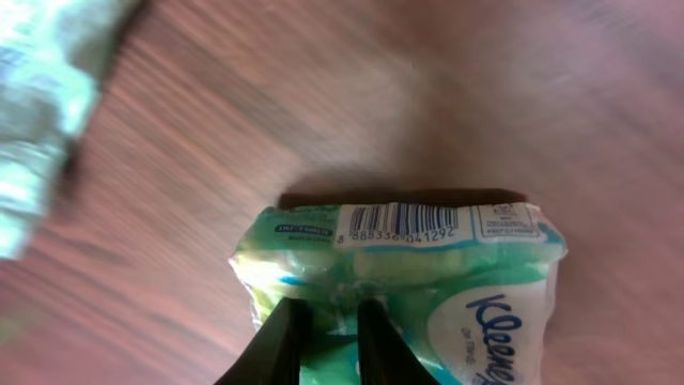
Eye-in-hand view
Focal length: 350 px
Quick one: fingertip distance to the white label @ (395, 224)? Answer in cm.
3.1 cm.
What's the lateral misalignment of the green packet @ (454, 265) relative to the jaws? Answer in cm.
2.6 cm right.
